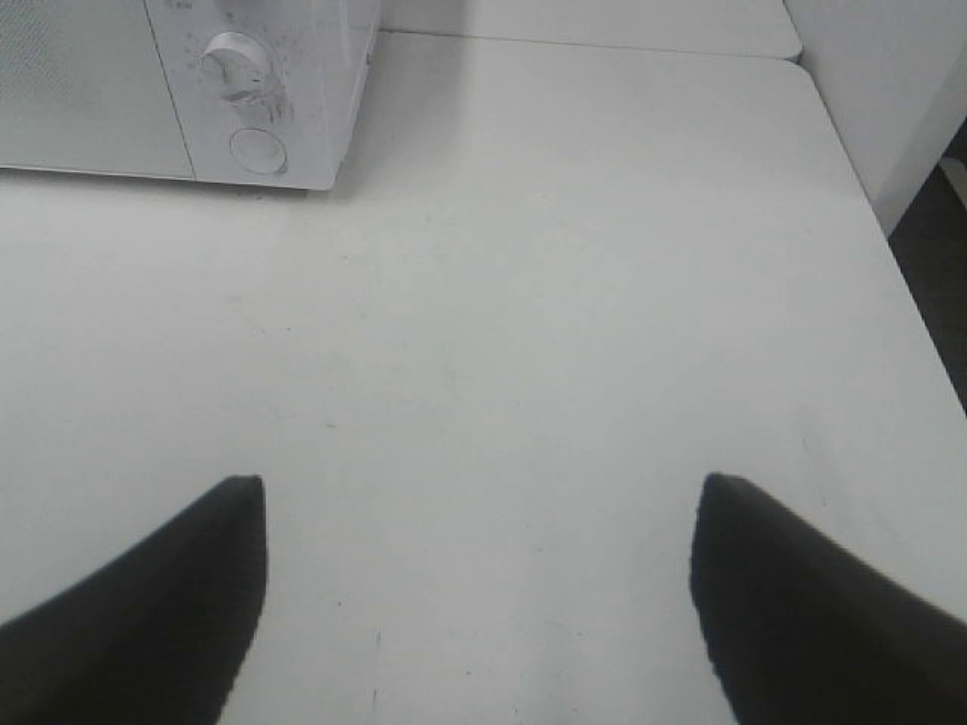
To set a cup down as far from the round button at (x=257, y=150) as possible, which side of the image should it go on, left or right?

right

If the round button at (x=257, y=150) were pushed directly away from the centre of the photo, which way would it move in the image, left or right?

left

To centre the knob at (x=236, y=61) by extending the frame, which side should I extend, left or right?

left

